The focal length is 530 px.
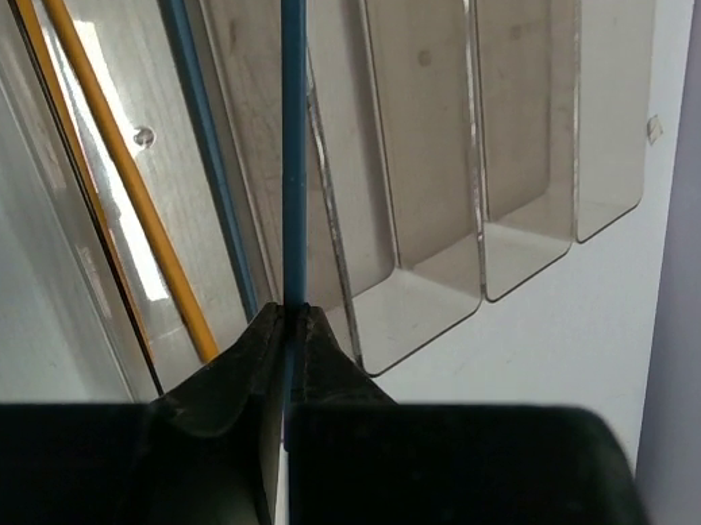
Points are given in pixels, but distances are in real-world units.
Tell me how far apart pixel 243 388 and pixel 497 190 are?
291mm

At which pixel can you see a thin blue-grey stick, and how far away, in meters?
(293, 105), 0.121 meters

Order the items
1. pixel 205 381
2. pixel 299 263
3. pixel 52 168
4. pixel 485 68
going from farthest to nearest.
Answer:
pixel 485 68, pixel 52 168, pixel 299 263, pixel 205 381

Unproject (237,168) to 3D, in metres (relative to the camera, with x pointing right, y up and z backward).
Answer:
(-0.049, 0.040, -0.224)

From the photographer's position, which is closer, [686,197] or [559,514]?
[559,514]

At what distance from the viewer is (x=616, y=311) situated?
51.8 cm

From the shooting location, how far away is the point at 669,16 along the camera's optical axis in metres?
0.444

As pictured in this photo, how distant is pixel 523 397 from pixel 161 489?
1.442 feet

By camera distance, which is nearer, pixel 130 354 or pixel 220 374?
pixel 220 374

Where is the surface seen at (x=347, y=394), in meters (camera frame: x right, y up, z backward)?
(-0.001, -0.021, -0.083)

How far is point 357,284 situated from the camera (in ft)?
0.947

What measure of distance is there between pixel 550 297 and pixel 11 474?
1.440ft

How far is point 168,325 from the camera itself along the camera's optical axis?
0.727ft

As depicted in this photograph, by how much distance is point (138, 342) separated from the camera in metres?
0.214

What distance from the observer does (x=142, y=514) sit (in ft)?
0.132

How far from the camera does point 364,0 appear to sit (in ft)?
0.805

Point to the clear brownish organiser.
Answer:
(526, 186)

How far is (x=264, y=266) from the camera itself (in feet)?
0.807

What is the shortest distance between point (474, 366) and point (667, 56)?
31.4 cm
